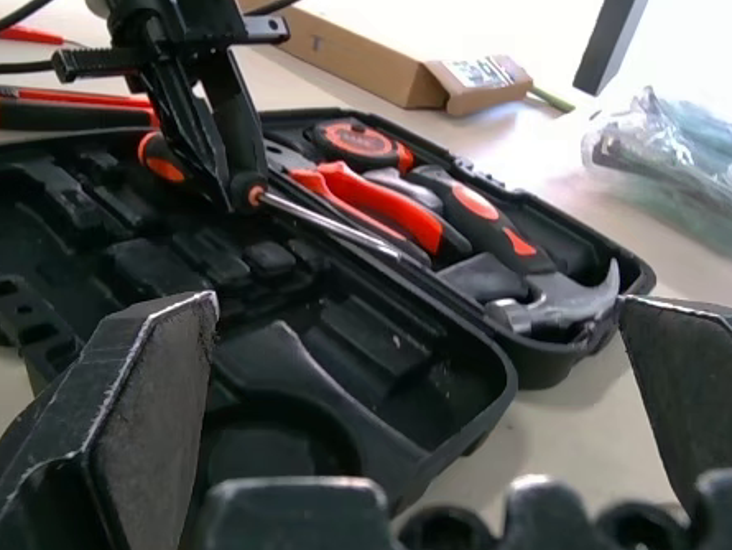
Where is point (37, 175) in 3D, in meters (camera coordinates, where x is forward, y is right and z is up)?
(0.283, -0.143, 0.043)

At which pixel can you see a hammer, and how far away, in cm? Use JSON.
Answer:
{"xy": [555, 300], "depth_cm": 28.7}

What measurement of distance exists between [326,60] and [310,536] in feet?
2.064

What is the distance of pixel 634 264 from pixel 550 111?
446 millimetres

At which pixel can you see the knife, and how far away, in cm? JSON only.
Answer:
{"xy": [13, 104], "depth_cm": 37.0}

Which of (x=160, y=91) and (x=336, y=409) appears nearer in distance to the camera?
(x=336, y=409)

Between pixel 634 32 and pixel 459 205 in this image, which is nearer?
pixel 459 205

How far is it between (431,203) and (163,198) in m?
0.143

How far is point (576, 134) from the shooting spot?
27.38 inches

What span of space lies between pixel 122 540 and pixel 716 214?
1.669 feet

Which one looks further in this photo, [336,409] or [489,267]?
[489,267]

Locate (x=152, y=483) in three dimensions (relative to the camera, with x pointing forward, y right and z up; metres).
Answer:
(0.069, -0.023, -0.022)

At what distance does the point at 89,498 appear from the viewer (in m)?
0.058

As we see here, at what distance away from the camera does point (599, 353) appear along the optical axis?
12.75 inches

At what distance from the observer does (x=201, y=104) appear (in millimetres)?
290

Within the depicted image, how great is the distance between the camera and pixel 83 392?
0.214 feet

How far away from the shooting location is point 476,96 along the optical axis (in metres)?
0.618

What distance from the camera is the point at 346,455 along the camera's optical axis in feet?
0.646

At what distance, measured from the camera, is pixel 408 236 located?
33.9 cm
